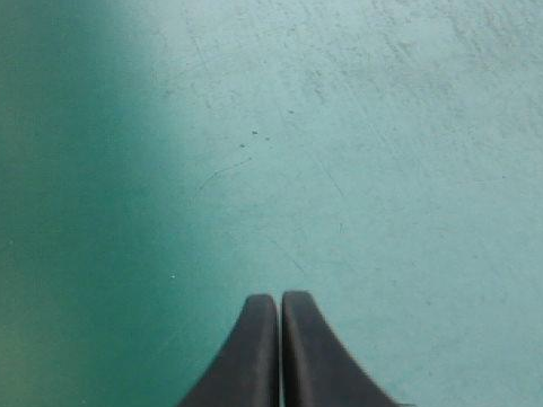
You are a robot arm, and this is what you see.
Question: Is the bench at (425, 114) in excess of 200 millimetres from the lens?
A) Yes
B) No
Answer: A) Yes

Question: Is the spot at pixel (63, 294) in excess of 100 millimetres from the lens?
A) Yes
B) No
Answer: A) Yes

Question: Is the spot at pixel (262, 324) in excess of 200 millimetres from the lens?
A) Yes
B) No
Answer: B) No

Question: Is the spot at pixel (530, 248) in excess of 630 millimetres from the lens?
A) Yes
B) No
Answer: B) No

